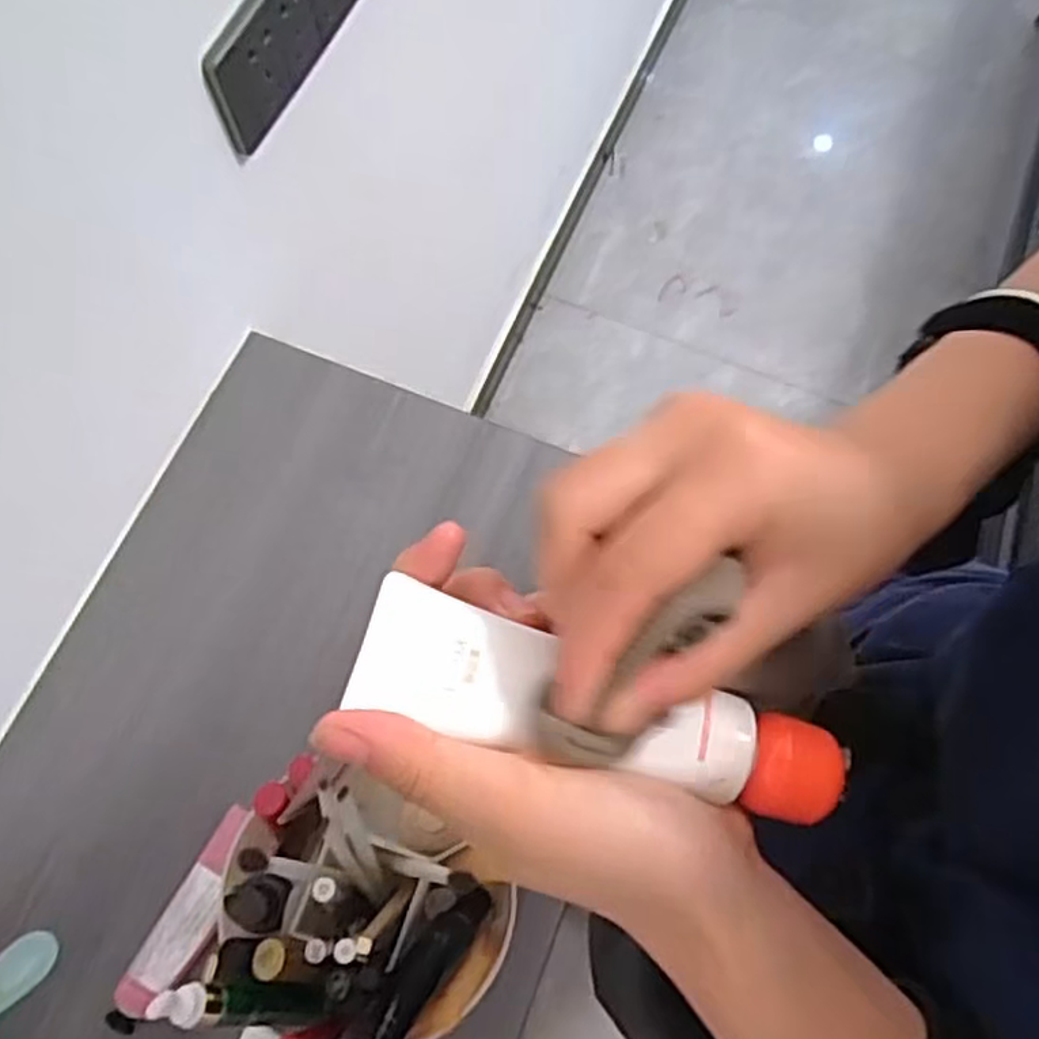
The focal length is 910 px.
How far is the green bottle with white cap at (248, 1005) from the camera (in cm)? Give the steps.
Edges: (146, 1006), (329, 1003)
Actual size ≈ 8.1 cm
Apparent size = sqrt((329 - 146)^2 + (1006 - 1003)^2) = 183 px
Distance from the camera = focal length * actual size / apparent size = 910 * 8.1 / 183 = 40.3 cm
